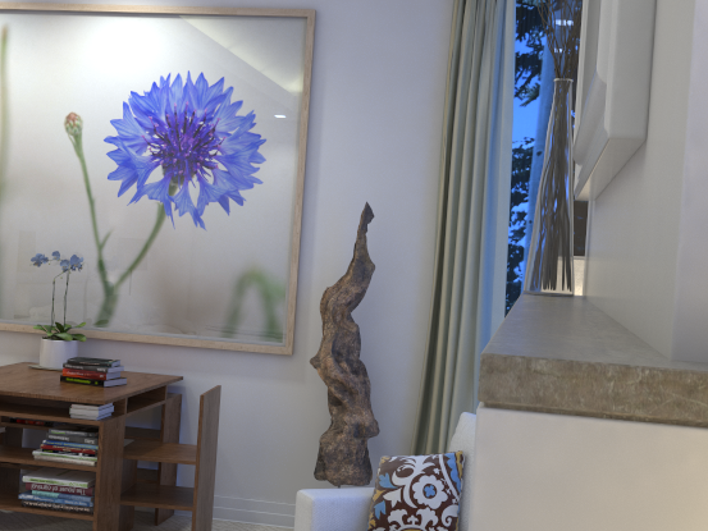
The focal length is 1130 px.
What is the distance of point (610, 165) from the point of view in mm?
1106

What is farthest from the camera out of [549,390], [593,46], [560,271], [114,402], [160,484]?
[160,484]

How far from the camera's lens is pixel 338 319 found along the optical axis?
4.55 m

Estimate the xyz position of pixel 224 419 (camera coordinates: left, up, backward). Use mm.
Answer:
(556, -660, -4858)

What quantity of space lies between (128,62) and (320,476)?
1970 mm

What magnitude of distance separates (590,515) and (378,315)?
4171mm

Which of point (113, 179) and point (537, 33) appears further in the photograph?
point (113, 179)

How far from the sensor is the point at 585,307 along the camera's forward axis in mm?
1380

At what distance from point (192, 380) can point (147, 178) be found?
2.95ft

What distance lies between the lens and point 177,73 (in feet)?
16.0

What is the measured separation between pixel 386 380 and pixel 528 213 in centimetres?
93

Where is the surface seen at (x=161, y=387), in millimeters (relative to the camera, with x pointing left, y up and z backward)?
(793, -502, -4656)

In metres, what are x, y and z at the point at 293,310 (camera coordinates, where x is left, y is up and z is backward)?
(0.25, -0.19, -4.78)

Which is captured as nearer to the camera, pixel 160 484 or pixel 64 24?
pixel 160 484

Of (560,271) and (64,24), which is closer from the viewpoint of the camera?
(560,271)

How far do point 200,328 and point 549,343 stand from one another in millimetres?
4249

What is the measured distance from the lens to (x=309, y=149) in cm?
480

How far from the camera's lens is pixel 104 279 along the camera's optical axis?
493 cm

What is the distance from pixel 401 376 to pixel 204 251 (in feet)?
3.28

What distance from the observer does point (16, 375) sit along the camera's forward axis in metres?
4.50

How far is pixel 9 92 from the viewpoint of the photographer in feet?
16.4

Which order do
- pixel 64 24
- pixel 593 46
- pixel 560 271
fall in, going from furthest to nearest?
pixel 64 24 → pixel 560 271 → pixel 593 46

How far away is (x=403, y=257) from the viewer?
4.73 metres
